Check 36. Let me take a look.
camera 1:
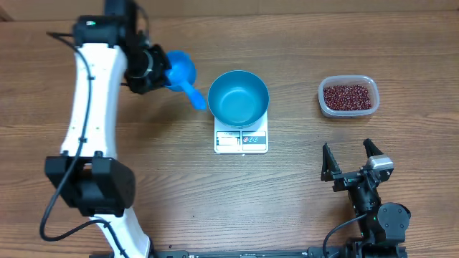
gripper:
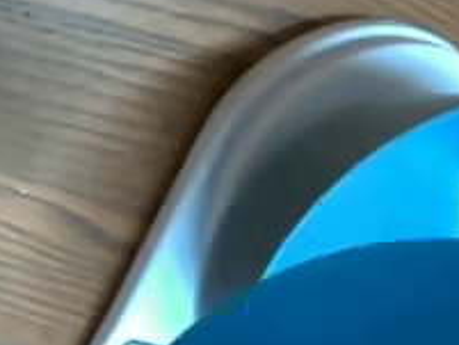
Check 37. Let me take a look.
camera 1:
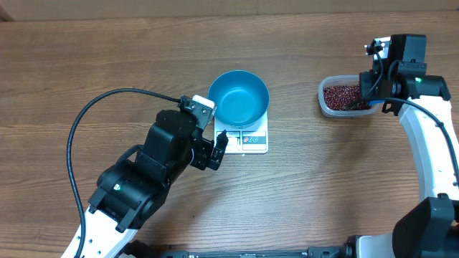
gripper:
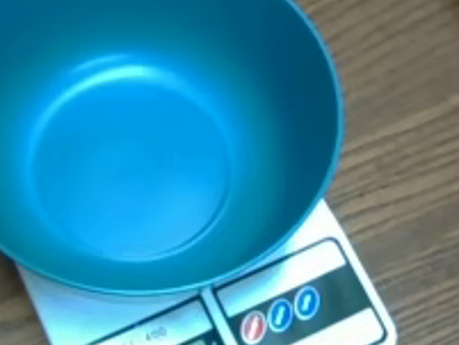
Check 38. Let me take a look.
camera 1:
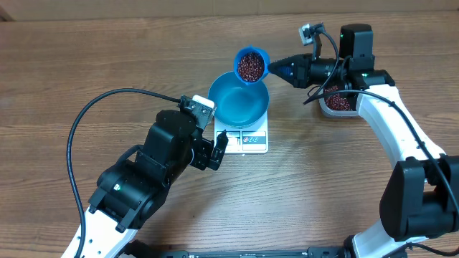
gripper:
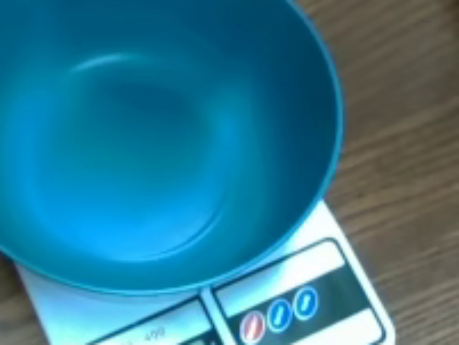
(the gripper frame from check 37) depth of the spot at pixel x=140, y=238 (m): 0.349
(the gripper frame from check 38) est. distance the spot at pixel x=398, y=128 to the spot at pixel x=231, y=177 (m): 0.116
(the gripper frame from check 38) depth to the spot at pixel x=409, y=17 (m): 0.473
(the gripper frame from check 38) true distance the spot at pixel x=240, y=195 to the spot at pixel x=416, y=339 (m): 0.113
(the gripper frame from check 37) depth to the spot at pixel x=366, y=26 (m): 0.466
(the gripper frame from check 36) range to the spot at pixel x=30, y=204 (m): 0.284
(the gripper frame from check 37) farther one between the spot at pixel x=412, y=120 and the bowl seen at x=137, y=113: spot at pixel x=412, y=120
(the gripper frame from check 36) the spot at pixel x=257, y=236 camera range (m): 0.249
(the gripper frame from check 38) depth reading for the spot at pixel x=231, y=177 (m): 0.371
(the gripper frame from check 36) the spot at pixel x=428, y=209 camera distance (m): 0.317
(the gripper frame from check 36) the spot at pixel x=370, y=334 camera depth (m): 0.075
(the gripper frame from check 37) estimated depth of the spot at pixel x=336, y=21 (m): 0.464
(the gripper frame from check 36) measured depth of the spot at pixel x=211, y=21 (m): 0.294
